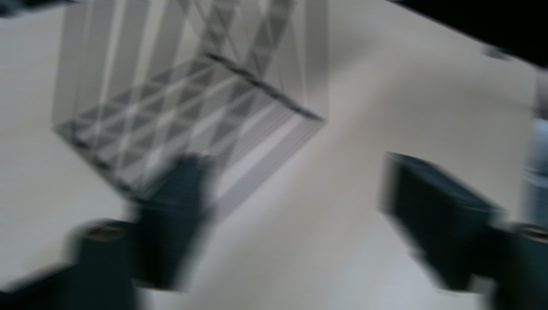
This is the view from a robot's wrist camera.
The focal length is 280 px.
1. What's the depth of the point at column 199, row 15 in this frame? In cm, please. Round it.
It's about 42 centimetres away.
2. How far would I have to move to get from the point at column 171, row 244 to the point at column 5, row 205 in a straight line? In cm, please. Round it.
Just about 22 centimetres.
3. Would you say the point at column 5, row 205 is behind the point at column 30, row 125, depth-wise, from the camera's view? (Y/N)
N.
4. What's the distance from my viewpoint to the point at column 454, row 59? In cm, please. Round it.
Its depth is about 46 centimetres.
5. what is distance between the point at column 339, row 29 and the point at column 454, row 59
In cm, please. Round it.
Estimated: 20 centimetres.
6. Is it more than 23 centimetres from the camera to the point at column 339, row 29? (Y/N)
Y.
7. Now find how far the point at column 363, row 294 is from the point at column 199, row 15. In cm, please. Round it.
Roughly 42 centimetres.
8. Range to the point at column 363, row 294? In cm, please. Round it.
That's 21 centimetres.
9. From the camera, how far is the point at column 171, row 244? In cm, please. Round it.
It's roughly 7 centimetres from the lens.
